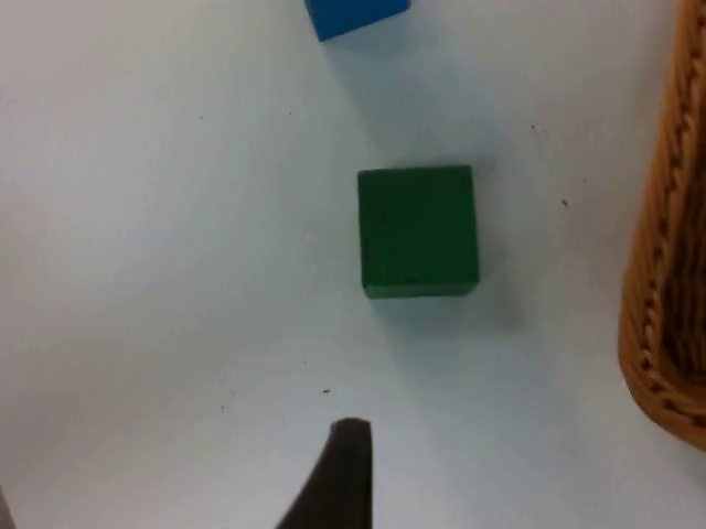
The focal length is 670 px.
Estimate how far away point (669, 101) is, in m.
0.265
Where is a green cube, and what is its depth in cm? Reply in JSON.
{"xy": [418, 230], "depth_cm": 27.6}
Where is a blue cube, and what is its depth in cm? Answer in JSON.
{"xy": [355, 17], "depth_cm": 33.0}
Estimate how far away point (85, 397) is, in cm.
31.9
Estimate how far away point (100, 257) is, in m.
0.329
